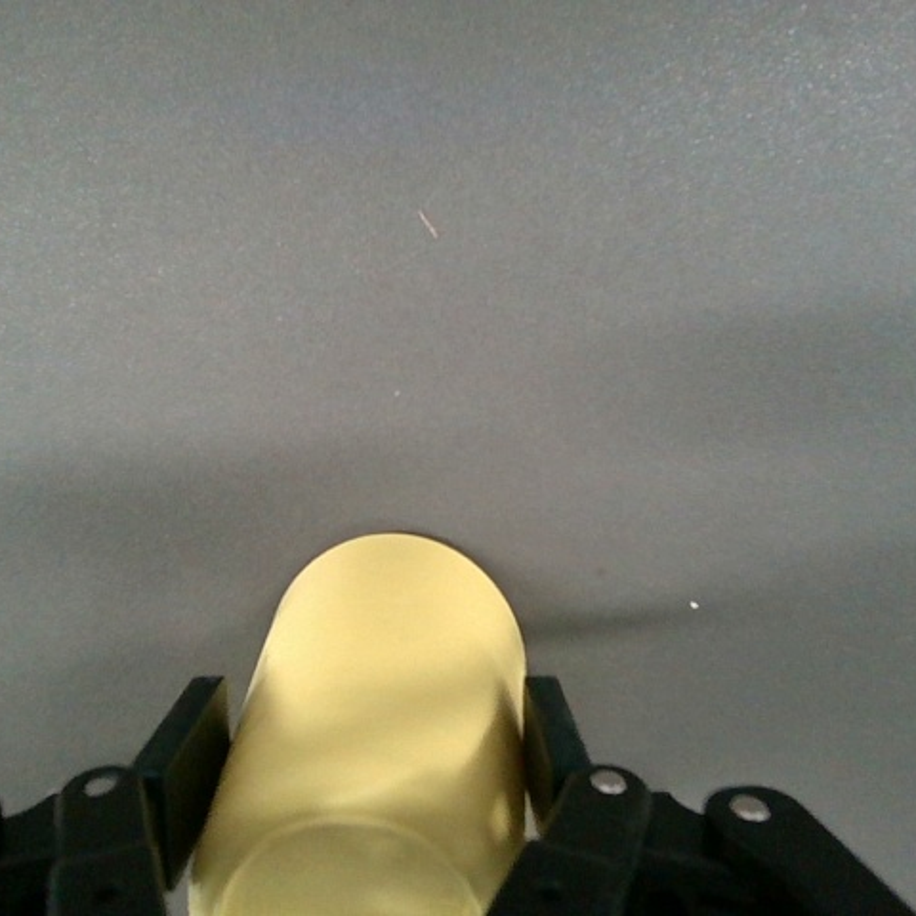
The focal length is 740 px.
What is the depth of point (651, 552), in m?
0.191
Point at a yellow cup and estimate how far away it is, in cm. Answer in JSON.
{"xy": [371, 796], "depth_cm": 11.4}
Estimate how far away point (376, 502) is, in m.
0.192
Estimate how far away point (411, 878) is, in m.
0.113
